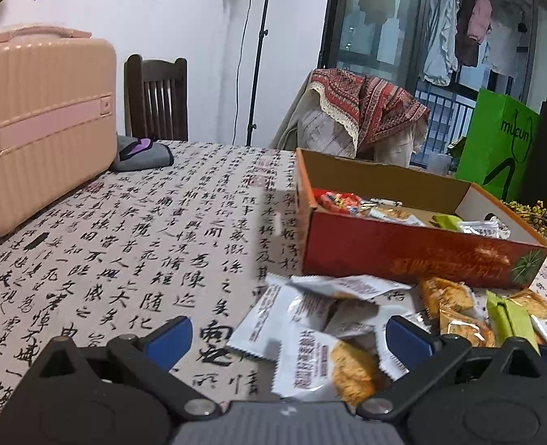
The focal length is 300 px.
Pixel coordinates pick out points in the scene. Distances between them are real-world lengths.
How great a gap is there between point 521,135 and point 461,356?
72.6 cm

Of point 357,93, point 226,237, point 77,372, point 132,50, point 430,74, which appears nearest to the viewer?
point 77,372

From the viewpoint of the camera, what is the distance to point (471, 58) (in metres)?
2.455

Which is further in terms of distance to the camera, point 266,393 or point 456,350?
point 266,393

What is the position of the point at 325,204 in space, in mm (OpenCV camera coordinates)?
(63, -23, 366)

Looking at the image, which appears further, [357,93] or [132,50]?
[357,93]

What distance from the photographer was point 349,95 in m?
1.143

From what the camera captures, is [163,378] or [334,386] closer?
[163,378]

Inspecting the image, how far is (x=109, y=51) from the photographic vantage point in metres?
0.384

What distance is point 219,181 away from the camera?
493 millimetres

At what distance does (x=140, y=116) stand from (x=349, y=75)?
878mm

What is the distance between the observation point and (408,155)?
4.164ft

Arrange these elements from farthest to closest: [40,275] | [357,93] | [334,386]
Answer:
[357,93] > [40,275] > [334,386]

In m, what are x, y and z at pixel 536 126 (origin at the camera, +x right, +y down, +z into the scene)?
(0.637, -0.252, 0.509)

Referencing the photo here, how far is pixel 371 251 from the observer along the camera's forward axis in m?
0.271

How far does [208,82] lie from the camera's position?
149.8cm

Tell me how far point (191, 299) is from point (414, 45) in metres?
2.185

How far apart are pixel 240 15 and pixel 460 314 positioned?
6.135 feet

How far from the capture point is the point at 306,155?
459 millimetres

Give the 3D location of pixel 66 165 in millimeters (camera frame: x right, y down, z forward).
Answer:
(-300, -86, 361)

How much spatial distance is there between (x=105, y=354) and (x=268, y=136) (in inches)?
72.29

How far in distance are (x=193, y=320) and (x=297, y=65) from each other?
6.006 ft

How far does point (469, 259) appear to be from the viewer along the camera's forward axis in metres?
0.274
